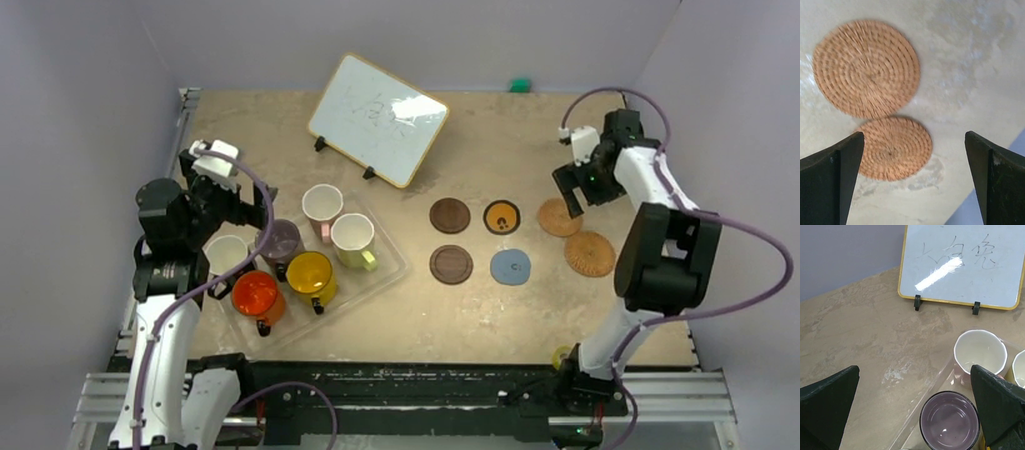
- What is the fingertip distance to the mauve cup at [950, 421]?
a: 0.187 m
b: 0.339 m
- a
